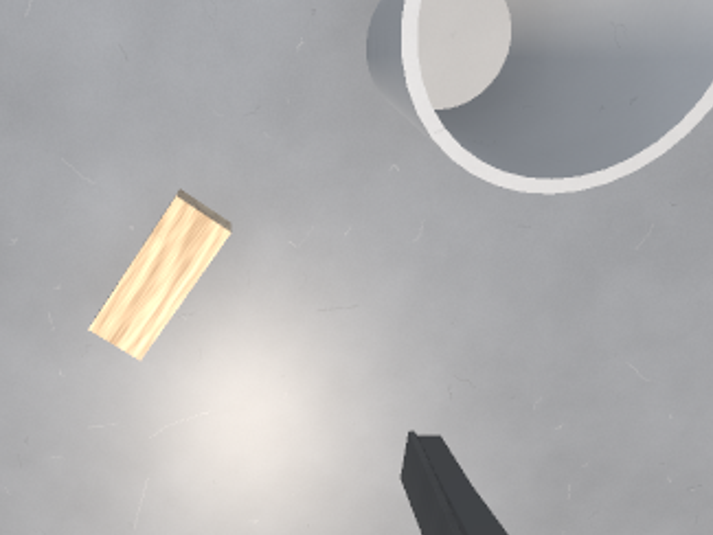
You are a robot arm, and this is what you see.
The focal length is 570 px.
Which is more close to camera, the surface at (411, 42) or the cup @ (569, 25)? surface at (411, 42)
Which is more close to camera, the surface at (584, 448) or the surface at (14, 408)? surface at (14, 408)
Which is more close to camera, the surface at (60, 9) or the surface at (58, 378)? surface at (60, 9)
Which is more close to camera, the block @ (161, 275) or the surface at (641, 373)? block @ (161, 275)
